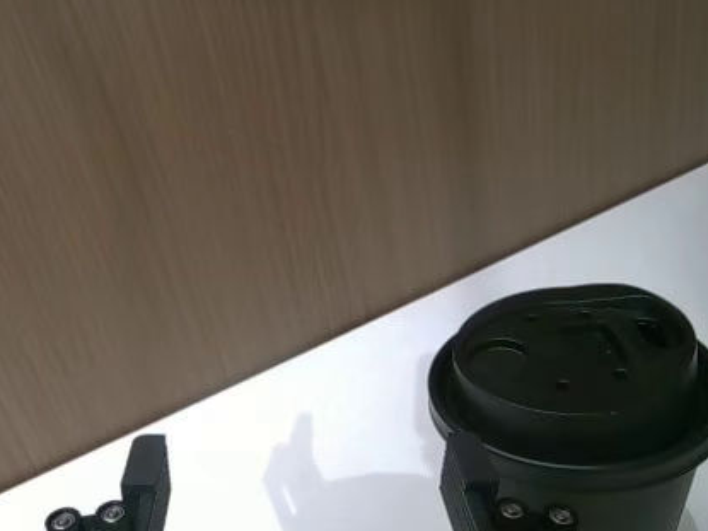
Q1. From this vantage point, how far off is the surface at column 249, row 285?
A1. 0.385 m or so.

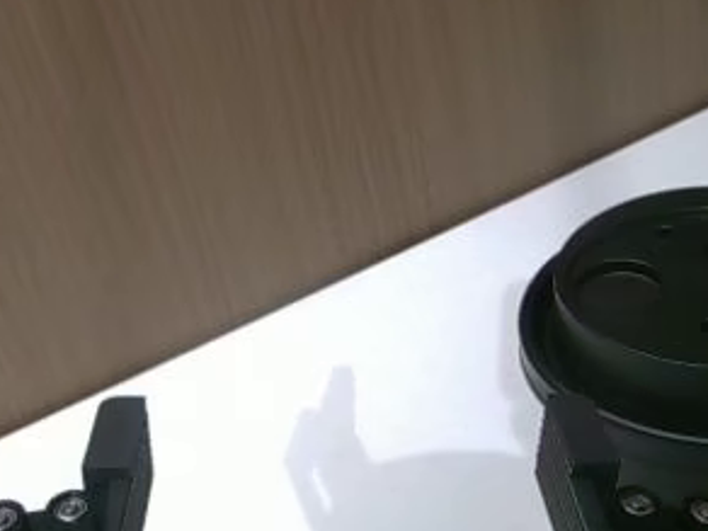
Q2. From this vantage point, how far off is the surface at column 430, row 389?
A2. 0.374 m or so.

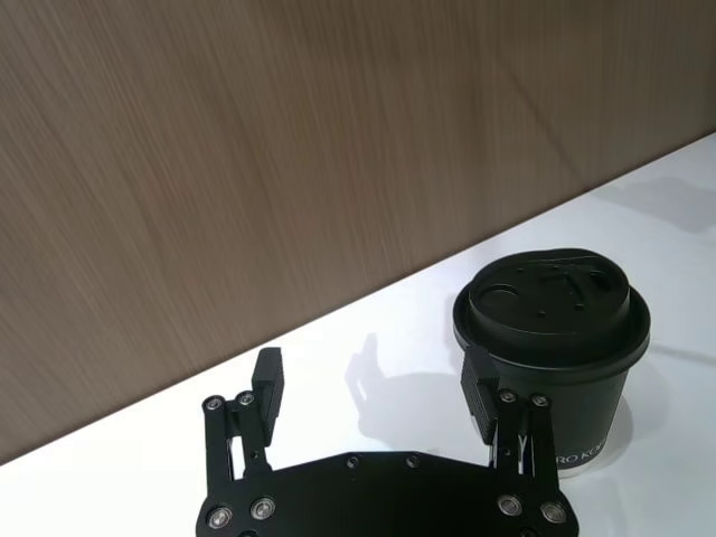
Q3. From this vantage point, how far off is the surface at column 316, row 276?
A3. 0.395 m or so.

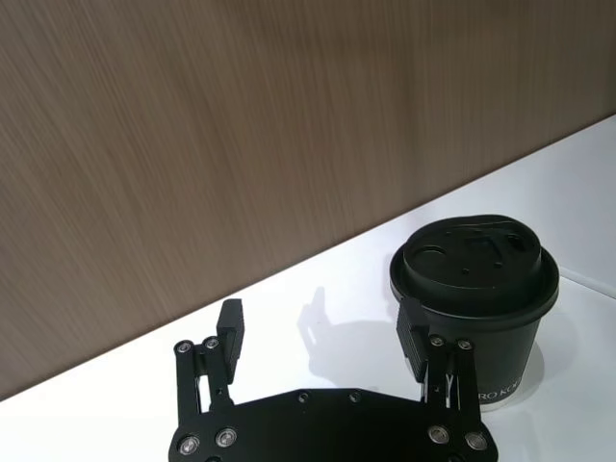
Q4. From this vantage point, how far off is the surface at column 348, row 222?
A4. 0.429 m or so.

